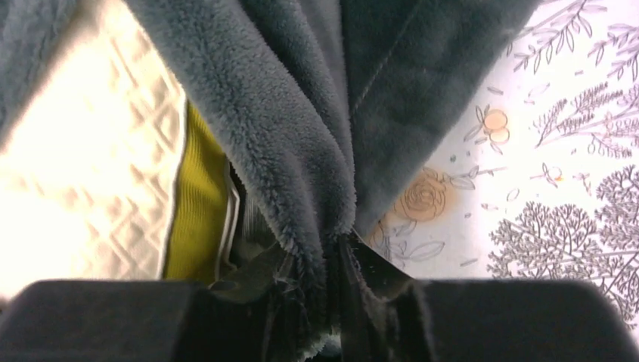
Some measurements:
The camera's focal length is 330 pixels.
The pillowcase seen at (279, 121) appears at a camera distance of 0.114 m.
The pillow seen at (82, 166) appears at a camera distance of 0.190 m.
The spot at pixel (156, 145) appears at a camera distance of 0.174 m.
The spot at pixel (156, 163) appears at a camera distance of 0.176 m.
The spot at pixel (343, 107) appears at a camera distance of 0.146 m.
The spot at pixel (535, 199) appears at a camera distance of 0.157 m.
